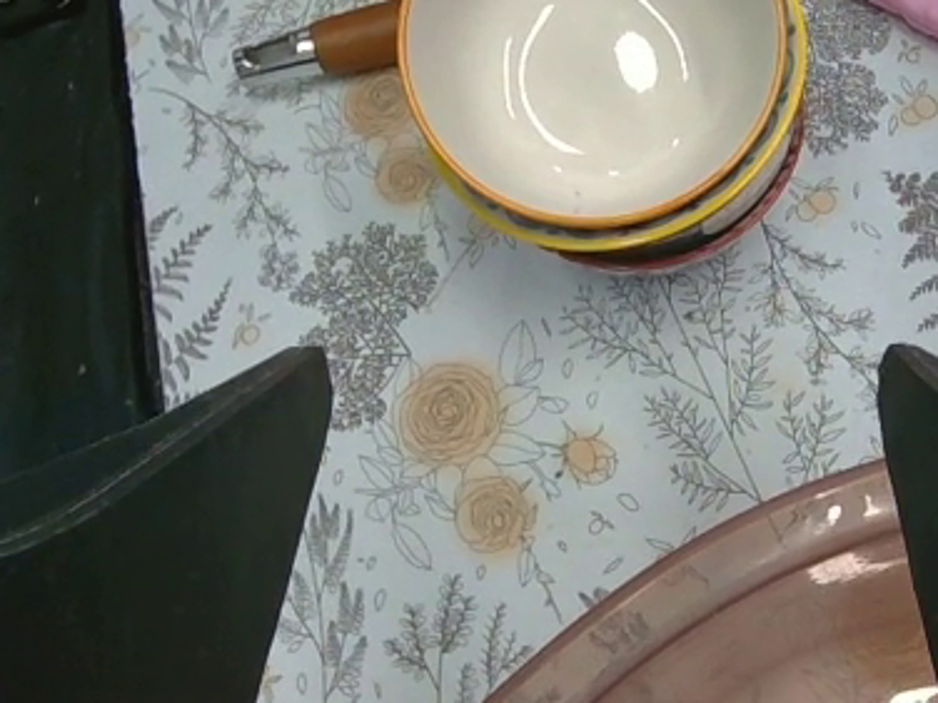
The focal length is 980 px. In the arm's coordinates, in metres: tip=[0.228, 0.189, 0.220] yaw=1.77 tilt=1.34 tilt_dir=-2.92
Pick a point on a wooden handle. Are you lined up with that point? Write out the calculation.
Wooden handle: at (355, 41)
Going straight down, the gripper lands at: (672, 573)
Gap right in the picture ≈ -0.126 m
Gap up in the picture ≈ 0.214 m
Picture right, in the arm's axes = (cos(yaw), sin(yaw)) = (cos(1.77), sin(1.77)) = (-0.198, 0.980)
Picture up, in the arm's axes = (-sin(yaw), cos(yaw)) = (-0.980, -0.198)
Move = gap right × picture right + gap up × picture up = -0.126 × (-0.198, 0.980) + 0.214 × (-0.980, -0.198) = (-0.185, -0.166) m
New position = tip + move = (0.228, 0.189) + (-0.185, -0.166) = (0.043, 0.023) m
Distance to move = √((-0.185)² + (-0.166)²) = 0.249 m
Lined up (within 0.02 m)? 0.249 ≥ 0.02, so no
